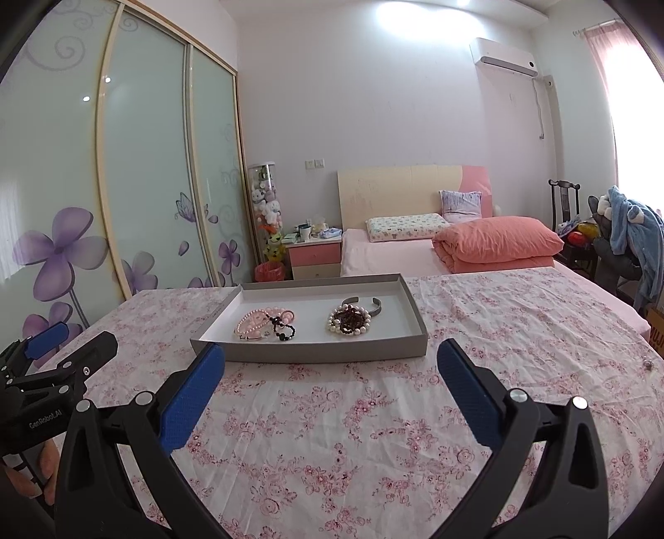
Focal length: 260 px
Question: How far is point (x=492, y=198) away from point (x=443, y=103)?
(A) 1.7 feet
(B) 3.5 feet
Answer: (B) 3.5 feet

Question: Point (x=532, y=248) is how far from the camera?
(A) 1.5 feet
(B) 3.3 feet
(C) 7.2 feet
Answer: (B) 3.3 feet

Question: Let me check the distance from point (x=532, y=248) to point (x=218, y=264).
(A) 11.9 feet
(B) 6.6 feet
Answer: (B) 6.6 feet

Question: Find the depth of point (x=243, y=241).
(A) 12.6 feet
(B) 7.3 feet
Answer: (B) 7.3 feet

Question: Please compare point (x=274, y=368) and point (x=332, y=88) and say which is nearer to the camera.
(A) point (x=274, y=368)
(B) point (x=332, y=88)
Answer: (A) point (x=274, y=368)

